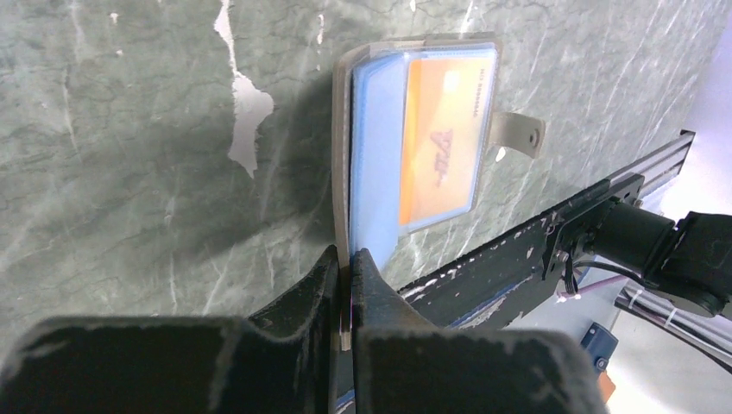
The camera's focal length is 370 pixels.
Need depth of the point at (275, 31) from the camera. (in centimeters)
About 13.4 cm.
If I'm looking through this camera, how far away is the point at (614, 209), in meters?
About 0.386 m.
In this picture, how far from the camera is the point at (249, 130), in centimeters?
About 14.2 cm.
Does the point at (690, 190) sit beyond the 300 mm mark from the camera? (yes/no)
Yes.
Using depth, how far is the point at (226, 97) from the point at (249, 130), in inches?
About 0.6 in.
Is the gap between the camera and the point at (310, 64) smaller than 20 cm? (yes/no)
Yes.
